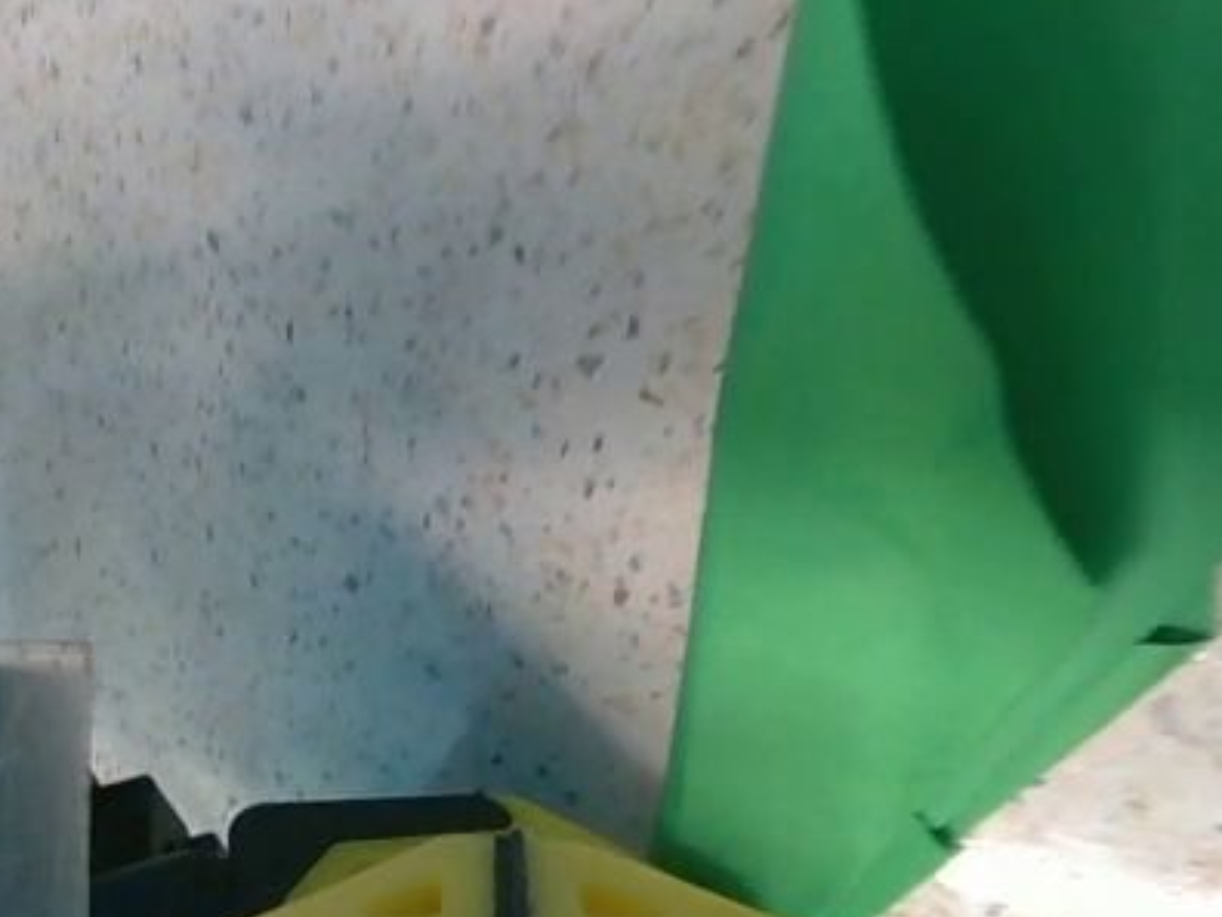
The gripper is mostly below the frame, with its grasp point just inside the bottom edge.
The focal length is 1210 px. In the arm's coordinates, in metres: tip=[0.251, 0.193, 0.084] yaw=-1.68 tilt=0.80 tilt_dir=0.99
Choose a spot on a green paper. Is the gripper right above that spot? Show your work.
Green paper: at (1118, 230)
Going straight down, the gripper lands at: (917, 679)
Gap right in the picture ~ 0.020 m
Gap up in the picture ~ 0.053 m
Picture right, in the arm's axes = (cos(yaw), sin(yaw)) = (cos(-1.68), sin(-1.68)) = (-0.109, -0.994)
Picture up, in the arm's axes = (-sin(yaw), cos(yaw)) = (0.994, -0.109)
Move = gap right * picture right + gap up * picture up = 0.020 * (-0.109, -0.994) + 0.053 * (0.994, -0.109) = (0.051, -0.026) m
Target = tip + move = (0.251, 0.193) + (0.051, -0.026) = (0.302, 0.167) m
Distance to move = sqrt(0.051**2 + (-0.026)**2) = 0.057 m
Lined up (within 0.02 m)? 0.057 >= 0.02, so no
